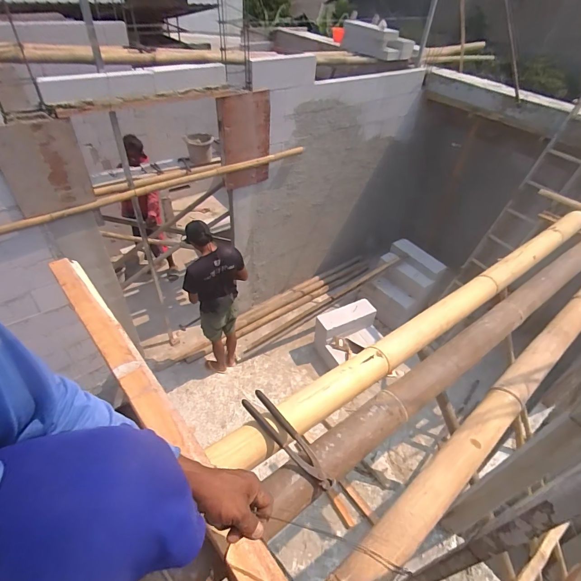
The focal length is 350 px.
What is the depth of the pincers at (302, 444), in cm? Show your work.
Edges: (247, 399), (328, 490)
Physical span ~ 23.7 cm
Span in pixels = sqrt((328 - 247)**2 + (490 - 399)**2) = 122 px
Distance from the camera = focal length * physical span / span in pixels = 350 * 23.7 / 122 = 68.0 cm
